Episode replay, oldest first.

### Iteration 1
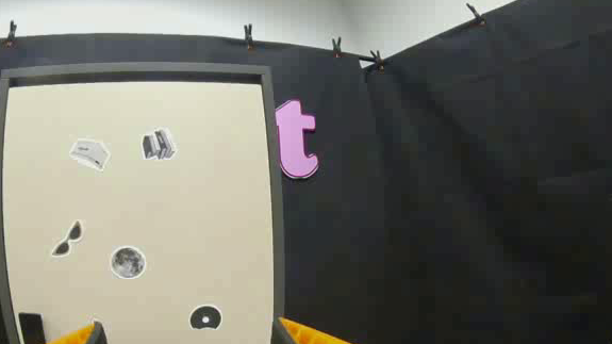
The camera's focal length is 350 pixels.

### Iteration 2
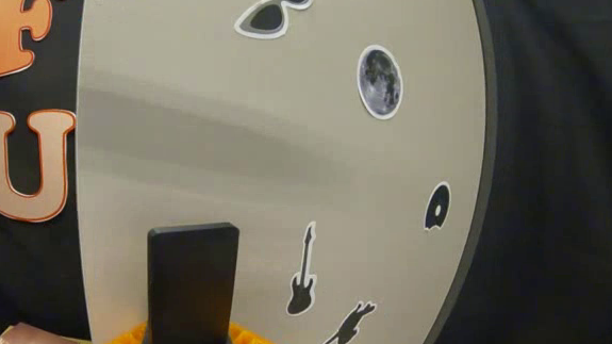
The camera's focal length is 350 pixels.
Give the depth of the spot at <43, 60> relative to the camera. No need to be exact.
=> The depth is 548 mm.
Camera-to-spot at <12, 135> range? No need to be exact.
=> Somewhere near 542 mm.
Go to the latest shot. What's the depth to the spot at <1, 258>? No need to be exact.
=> Around 564 mm.
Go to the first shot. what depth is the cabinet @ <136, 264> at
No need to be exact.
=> Maybe 348 mm.
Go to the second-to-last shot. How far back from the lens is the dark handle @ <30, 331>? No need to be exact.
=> 261 mm or so.
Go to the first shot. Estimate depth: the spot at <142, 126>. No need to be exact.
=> Maybe 373 mm.
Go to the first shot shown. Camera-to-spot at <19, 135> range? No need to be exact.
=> 294 mm.
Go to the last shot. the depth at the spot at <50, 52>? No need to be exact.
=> The camera is 552 mm from the spot at <50, 52>.
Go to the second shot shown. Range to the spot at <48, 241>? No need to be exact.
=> Looks like 598 mm.
